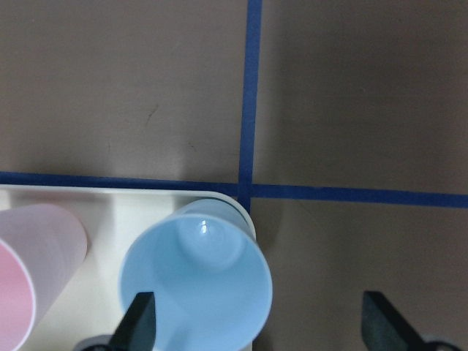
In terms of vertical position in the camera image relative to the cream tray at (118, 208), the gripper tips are further down.
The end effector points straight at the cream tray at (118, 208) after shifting 9.9 cm to the left and 2.4 cm up.
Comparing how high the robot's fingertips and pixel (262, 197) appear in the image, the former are lower.
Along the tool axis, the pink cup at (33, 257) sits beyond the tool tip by 1.7 cm.
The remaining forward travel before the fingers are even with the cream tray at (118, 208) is 9.1 cm.
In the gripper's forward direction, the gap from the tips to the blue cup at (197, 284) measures 7.0 cm.
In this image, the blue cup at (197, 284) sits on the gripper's left.
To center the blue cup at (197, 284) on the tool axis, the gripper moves 3.9 cm to the left and 2.5 cm down.
